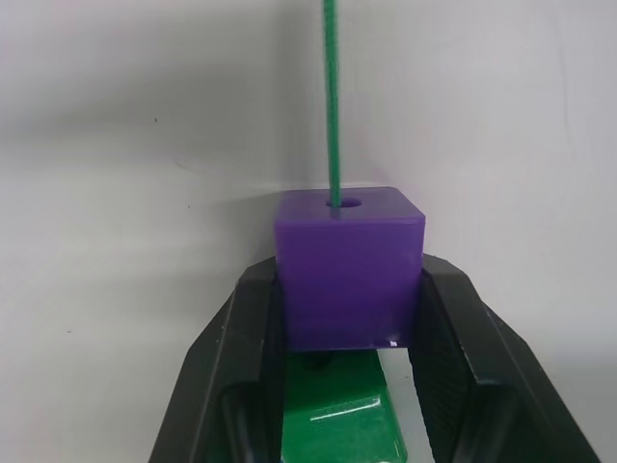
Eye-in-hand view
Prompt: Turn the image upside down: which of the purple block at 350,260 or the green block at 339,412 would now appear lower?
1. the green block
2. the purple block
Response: 2.

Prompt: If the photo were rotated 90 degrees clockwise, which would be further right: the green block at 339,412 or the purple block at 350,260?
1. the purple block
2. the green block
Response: 1.

